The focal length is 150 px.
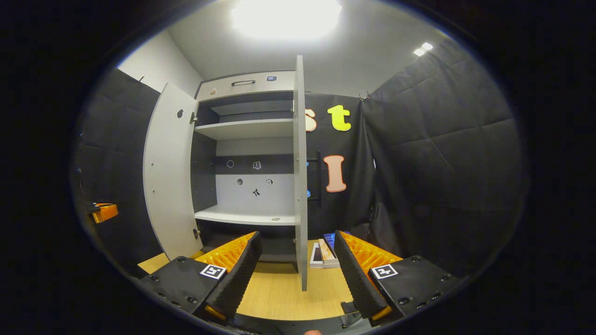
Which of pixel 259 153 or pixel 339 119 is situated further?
pixel 339 119

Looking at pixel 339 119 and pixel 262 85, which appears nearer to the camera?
pixel 262 85

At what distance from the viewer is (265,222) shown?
0.782ft

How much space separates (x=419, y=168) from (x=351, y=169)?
247mm

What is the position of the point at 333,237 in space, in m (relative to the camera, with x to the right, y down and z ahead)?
(0.091, 0.198, 0.350)

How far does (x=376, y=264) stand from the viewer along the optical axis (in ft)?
0.23

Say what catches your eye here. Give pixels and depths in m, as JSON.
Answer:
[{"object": "shoe cabinet", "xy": [247, 139], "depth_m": 0.355}]

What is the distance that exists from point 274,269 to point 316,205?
0.27 metres

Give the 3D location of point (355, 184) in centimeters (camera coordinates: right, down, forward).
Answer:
(19.4, 5.4, 48.9)

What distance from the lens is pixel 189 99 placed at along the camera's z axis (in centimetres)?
19.1

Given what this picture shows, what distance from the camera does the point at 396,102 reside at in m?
0.31

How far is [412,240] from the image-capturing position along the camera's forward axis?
0.28 m

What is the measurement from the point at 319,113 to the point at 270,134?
0.867 feet

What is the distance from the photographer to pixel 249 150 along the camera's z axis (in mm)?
356

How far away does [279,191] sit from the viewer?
36.1cm

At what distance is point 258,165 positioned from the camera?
35.8 centimetres

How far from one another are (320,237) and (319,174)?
0.25 metres

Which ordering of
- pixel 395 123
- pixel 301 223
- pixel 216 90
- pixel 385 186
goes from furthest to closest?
pixel 385 186, pixel 395 123, pixel 216 90, pixel 301 223
